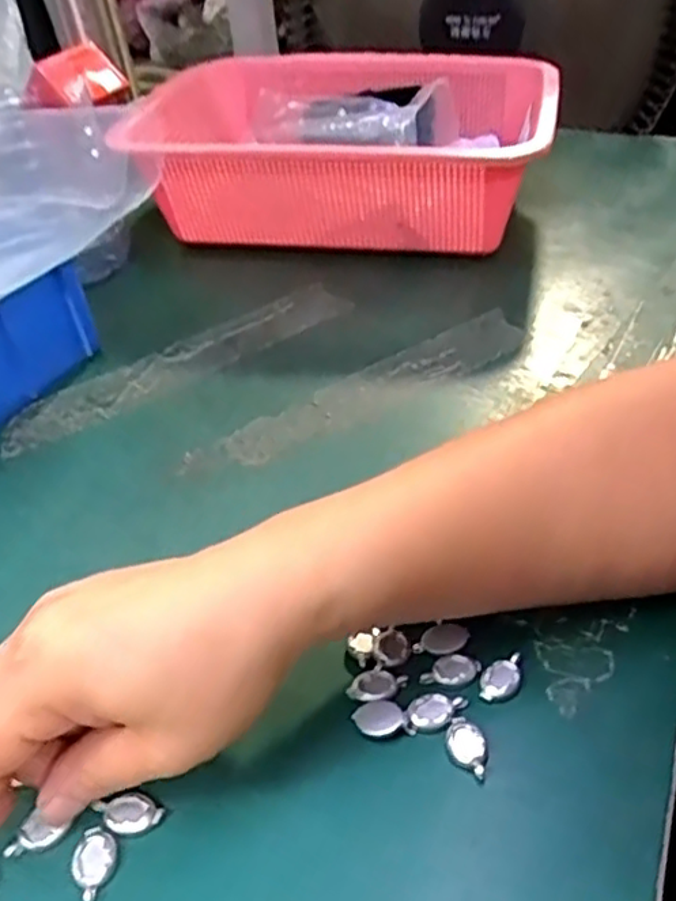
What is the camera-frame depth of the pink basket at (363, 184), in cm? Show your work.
Edges: (107, 136), (547, 153)
Actual span parallel to the image plane ≈ 33.0 cm
Apparent span = √((547 − 107)² + (153 − 136)²) = 440 px
Focal length ≈ 770 px
Depth = focal length × actual span / apparent span = 770 × 33.0 / 440 = 57.8 cm
